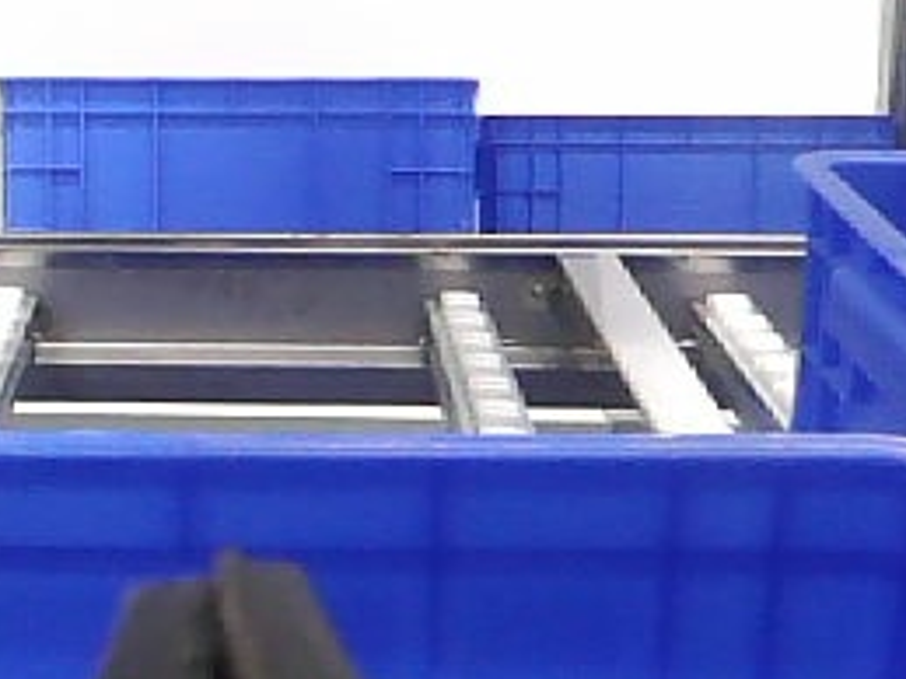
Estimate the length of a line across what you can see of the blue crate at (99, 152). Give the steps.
True size: about 36.5 cm
Opposite edges: (5, 154), (473, 154)
Size in the image = 473 - 5 = 468 px
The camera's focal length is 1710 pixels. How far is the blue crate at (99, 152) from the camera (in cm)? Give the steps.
Distance = focal length * true size / size in the image = 1710 * 36.5 / 468 = 133.4 cm
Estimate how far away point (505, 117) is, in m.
1.516
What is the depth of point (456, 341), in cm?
98.1
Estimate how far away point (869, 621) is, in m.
0.459
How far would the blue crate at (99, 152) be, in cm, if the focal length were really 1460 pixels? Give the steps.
Distance = focal length * true size / size in the image = 1460 * 36.5 / 468 = 113.9 cm
